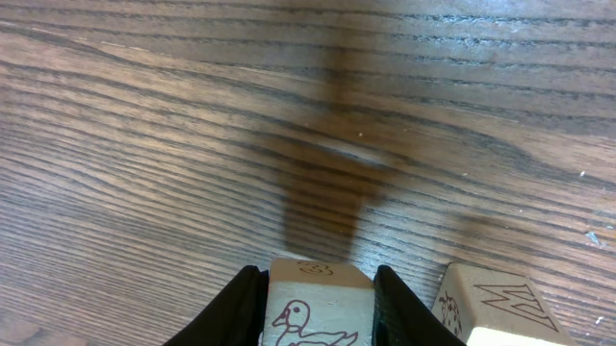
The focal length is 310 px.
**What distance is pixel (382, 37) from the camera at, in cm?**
9.6 centimetres

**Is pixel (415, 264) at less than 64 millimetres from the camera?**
no

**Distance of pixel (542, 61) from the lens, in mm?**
90 millimetres

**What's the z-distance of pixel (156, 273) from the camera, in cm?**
14.8 centimetres

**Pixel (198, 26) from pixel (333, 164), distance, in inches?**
2.6 inches

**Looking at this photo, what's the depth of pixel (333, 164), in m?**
0.113 metres

